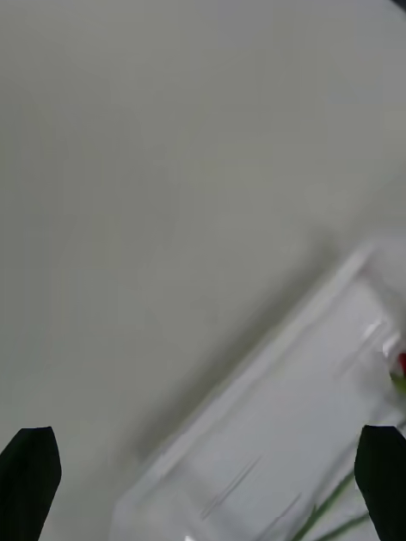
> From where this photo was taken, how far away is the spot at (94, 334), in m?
0.34
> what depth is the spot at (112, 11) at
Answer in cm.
39
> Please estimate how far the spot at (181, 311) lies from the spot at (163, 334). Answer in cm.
3
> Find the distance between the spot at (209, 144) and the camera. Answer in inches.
14
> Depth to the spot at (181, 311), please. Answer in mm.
341
